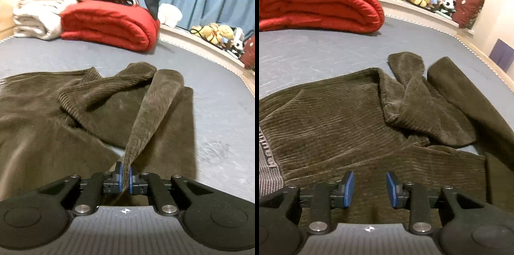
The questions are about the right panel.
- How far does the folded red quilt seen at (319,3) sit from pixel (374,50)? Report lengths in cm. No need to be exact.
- approximately 31 cm
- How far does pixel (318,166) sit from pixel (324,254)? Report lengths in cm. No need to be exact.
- approximately 21 cm
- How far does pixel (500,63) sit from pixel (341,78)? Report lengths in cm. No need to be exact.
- approximately 136 cm
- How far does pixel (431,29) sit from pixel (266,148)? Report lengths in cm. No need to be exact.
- approximately 144 cm
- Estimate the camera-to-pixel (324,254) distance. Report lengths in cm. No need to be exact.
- approximately 4 cm
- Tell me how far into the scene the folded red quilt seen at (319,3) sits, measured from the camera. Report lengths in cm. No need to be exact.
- approximately 54 cm
